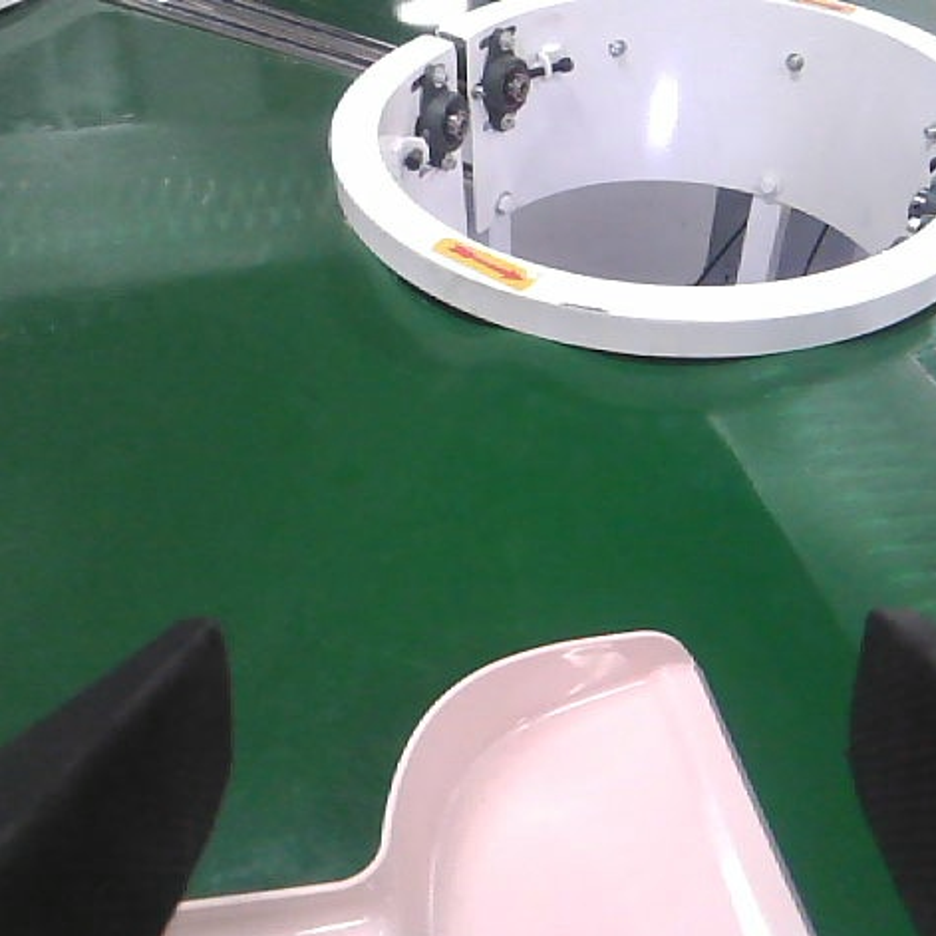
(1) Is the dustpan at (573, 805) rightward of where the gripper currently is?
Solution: Yes
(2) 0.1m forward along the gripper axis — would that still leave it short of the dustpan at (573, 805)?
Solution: Yes
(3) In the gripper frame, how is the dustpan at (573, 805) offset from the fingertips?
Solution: Right by 0.016m, down by 0.243m, forward by 0.243m
